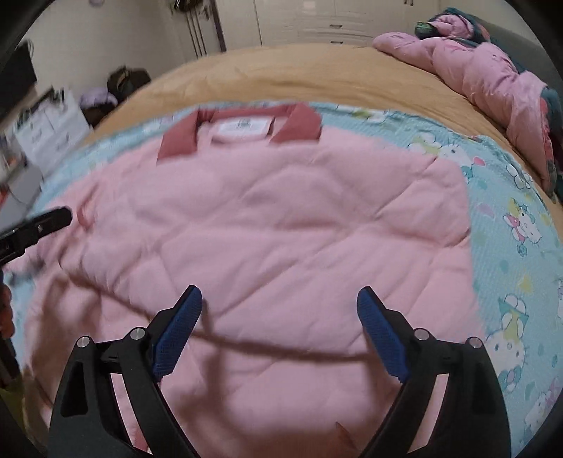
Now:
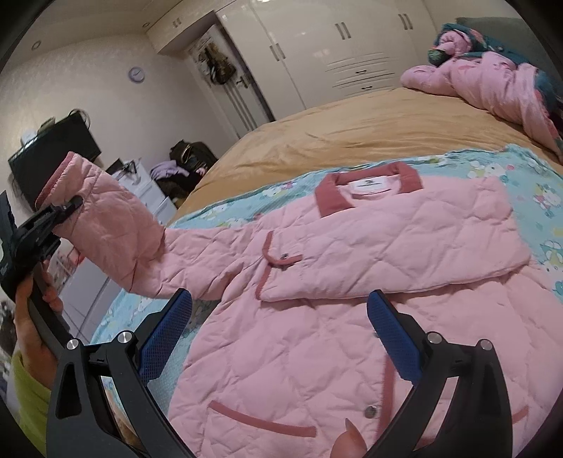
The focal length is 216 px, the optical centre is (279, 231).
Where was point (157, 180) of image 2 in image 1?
[85, 109]
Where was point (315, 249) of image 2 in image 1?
[108, 217]
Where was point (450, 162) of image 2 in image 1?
[388, 122]
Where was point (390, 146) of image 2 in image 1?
[311, 88]
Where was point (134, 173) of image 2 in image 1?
[61, 102]
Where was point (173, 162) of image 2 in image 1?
[105, 90]
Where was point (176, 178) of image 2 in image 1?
[104, 107]
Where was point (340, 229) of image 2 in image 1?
[141, 191]
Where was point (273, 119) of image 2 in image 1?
[226, 54]
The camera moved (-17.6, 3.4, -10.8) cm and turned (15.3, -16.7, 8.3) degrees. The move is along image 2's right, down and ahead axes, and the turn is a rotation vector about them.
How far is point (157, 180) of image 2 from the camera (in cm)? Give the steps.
Match in image 1: (85, 109)
Lens distortion: too large to triangulate
Depth ≈ 156.8 cm
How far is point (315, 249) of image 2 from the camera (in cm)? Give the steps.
Match in image 1: (108, 217)
Lens distortion: too large to triangulate
Depth ≈ 32.5 cm
